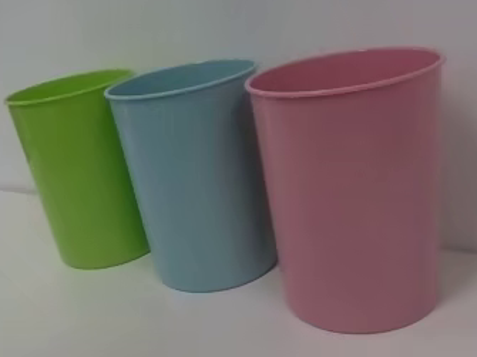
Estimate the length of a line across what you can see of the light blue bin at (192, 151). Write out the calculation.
Physical size ≈ 26.7 cm
Opposite edges: (178, 67), (212, 291)
Apparent size = √((212 - 178)² + (291 - 67)²) = 227 px
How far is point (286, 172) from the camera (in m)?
0.466
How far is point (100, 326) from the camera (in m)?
0.594
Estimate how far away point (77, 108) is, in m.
0.631
